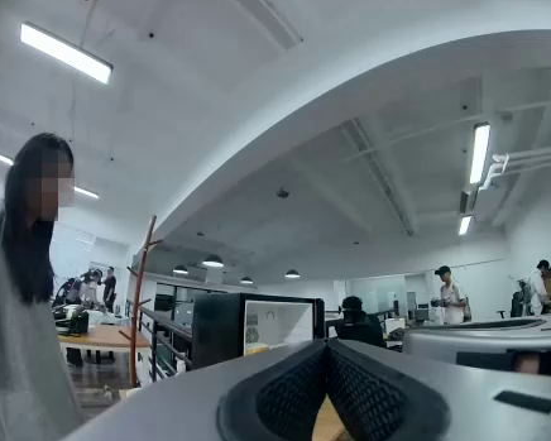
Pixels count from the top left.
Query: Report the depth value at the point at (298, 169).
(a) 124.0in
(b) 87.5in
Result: (a) 124.0in
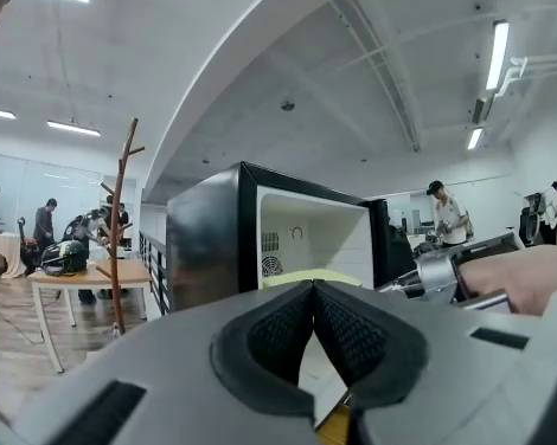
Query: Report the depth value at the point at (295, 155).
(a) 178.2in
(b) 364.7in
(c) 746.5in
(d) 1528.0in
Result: (a) 178.2in
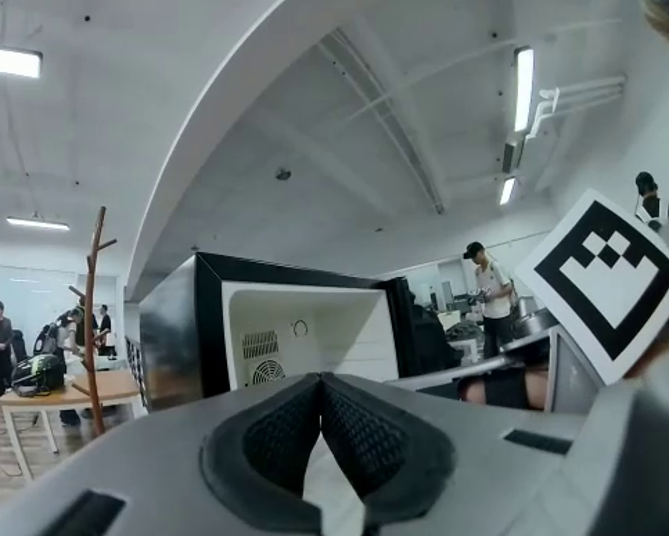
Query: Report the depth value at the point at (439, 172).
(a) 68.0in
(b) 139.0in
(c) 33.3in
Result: (b) 139.0in
